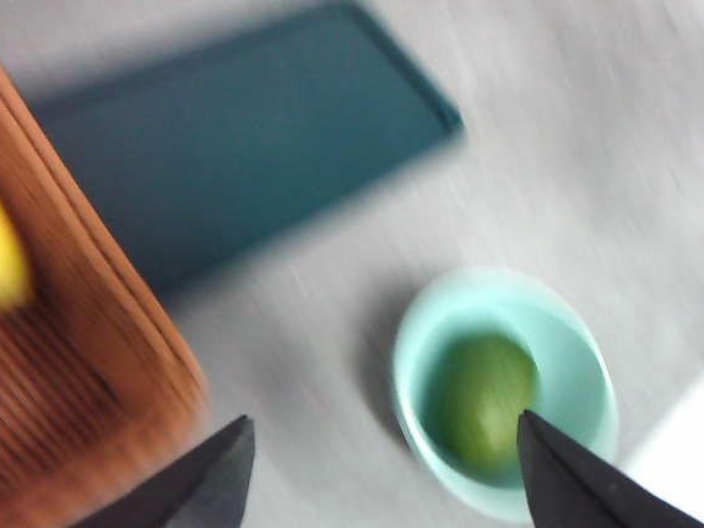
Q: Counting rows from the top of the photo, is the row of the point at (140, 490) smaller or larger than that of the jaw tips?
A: Larger.
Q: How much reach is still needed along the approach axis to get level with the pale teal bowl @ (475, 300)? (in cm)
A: 19.2 centimetres.
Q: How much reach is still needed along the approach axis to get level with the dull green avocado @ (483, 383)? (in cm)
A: 14.6 centimetres.
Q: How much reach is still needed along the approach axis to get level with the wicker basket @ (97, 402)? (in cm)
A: 13.3 centimetres.
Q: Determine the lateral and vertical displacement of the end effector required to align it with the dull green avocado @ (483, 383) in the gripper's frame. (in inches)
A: 1.9 inches to the right, 2.8 inches down.
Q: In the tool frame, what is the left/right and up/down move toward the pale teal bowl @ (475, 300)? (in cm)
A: 4.9 centimetres to the right, 4.3 centimetres down.
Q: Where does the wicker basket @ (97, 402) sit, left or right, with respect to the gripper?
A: Left.
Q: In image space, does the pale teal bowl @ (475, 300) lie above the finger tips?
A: Yes.
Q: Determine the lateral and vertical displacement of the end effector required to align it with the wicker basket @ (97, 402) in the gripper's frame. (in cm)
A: 14.3 centimetres to the left, 7.4 centimetres down.
